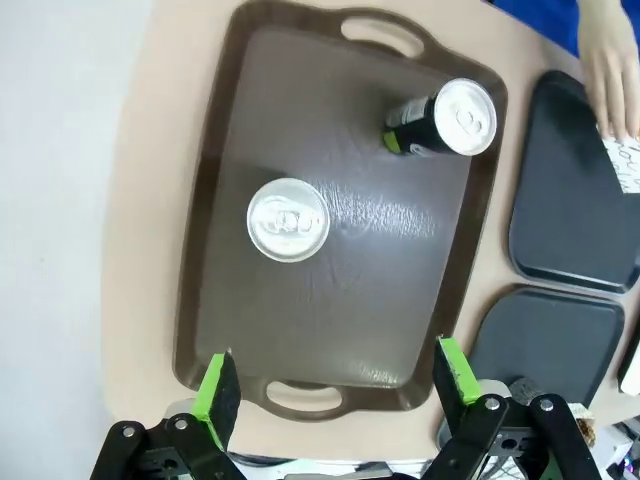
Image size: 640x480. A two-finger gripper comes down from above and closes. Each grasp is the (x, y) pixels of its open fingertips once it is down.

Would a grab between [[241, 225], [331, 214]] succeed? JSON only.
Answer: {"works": true}

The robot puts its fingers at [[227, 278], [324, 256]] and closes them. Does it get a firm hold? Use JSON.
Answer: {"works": false, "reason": "slips"}

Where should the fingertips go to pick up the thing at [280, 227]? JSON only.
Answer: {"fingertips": [[237, 227], [336, 202]]}

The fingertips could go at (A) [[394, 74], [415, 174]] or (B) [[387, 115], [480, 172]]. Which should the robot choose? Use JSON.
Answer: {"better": "B", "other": "slips"}

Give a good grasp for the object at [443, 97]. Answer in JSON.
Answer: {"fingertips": [[434, 75], [458, 168]]}

